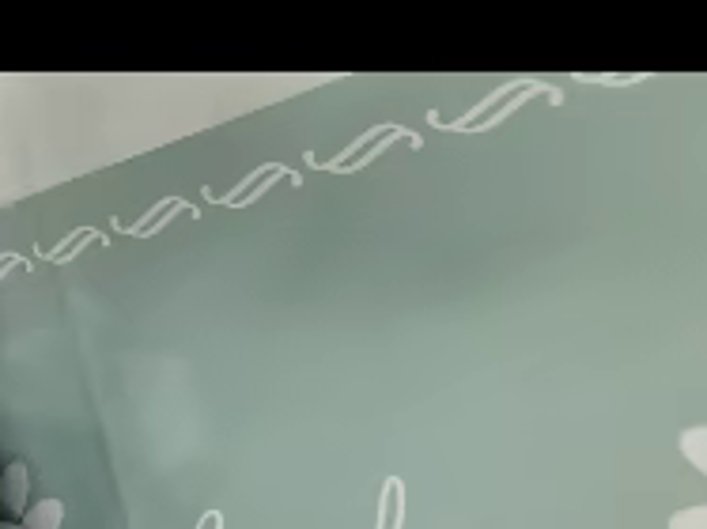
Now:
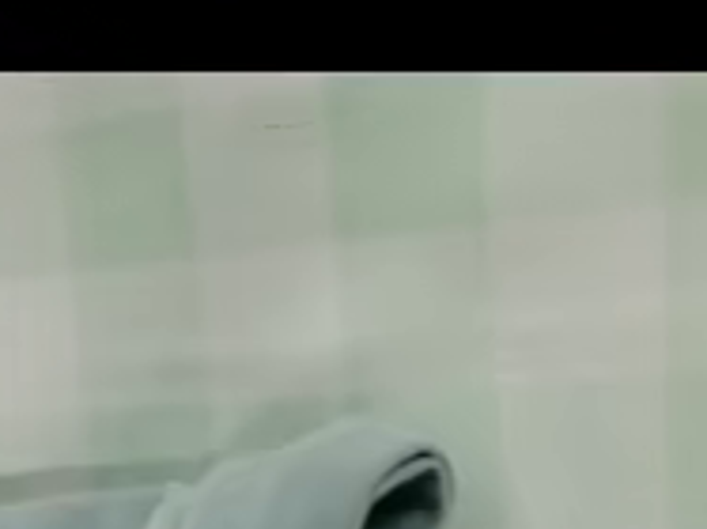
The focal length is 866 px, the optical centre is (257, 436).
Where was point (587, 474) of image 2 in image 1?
out of view
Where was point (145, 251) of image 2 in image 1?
out of view
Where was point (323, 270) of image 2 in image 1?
out of view
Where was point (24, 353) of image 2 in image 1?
out of view
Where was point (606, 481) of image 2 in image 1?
out of view
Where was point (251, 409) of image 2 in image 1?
out of view
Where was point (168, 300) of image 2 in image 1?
out of view
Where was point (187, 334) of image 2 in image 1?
out of view
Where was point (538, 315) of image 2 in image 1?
out of view
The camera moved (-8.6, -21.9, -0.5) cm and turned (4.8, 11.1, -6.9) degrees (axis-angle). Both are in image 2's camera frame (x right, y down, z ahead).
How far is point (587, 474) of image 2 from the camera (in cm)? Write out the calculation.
In image 1: out of view, so can't triangulate
Depth by eye ≈ 21.7 cm
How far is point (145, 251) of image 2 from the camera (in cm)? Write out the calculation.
In image 1: out of view, so can't triangulate
Depth by eye ≈ 24.6 cm
